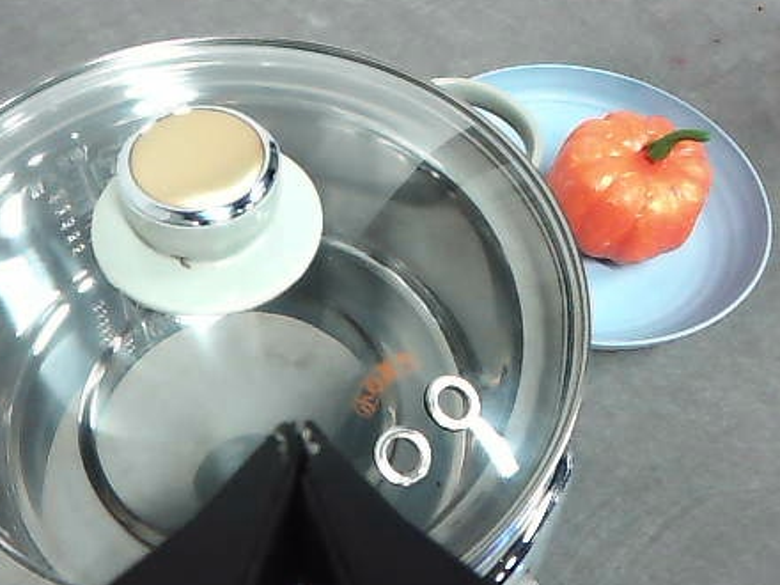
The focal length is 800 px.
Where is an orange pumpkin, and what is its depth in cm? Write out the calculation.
Location: (631, 178)
Edge pixels: (555, 162), (699, 210)
Size in the image = √((699 − 555)² + (210 − 162)²) = 152 px
Physical size ≈ 7.3 cm
Distance = focal length × physical size ÷ size in the image = 800 × 7.3 ÷ 152 = 38.4 cm
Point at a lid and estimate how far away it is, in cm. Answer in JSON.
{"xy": [199, 245], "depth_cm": 22.4}
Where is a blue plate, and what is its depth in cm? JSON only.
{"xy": [656, 302], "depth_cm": 42.1}
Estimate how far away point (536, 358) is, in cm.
26.8
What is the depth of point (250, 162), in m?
0.226
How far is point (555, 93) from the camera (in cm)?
50.2
